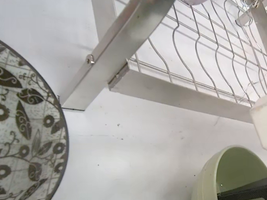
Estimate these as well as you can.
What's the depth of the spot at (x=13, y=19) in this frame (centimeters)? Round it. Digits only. 27
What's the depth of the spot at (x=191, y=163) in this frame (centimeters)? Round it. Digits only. 30
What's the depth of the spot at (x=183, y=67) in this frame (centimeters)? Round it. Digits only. 38
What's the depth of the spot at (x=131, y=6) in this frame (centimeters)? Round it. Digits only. 18
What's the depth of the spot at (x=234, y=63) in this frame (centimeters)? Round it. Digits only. 48
